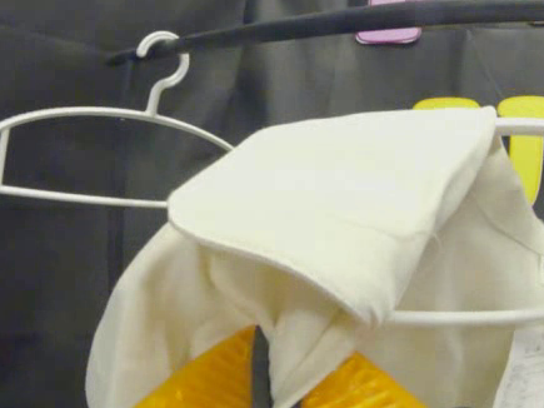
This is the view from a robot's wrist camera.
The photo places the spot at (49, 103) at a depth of 728 millimetres.
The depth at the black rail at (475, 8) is 175 millimetres.
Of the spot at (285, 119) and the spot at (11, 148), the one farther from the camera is the spot at (285, 119).
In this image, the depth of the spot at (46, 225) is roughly 768 millimetres.
